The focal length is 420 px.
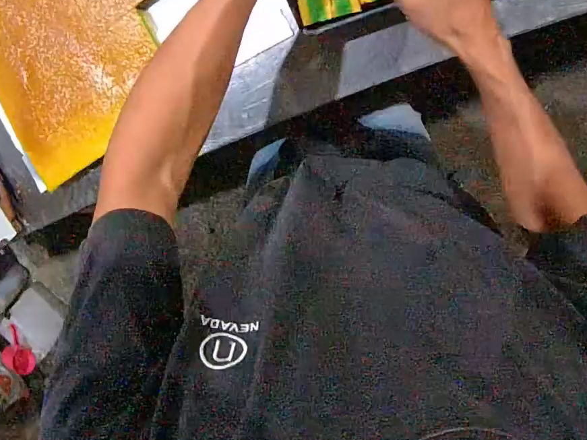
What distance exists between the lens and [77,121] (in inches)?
20.13

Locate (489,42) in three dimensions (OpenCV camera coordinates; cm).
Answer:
(16.6, -14.6, 29.7)

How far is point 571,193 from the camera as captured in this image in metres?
0.307

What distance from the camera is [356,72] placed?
476 mm

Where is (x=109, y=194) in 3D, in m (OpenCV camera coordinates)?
(-0.133, -0.016, 0.279)

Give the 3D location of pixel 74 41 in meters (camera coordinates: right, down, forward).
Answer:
(-0.295, -0.229, 0.458)

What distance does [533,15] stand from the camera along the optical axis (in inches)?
16.25

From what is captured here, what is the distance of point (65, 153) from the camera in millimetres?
541

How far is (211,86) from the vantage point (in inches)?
11.83

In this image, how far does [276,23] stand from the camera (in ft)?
1.508

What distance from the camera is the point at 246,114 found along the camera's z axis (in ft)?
1.686

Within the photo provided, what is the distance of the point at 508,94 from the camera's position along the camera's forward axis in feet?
0.992
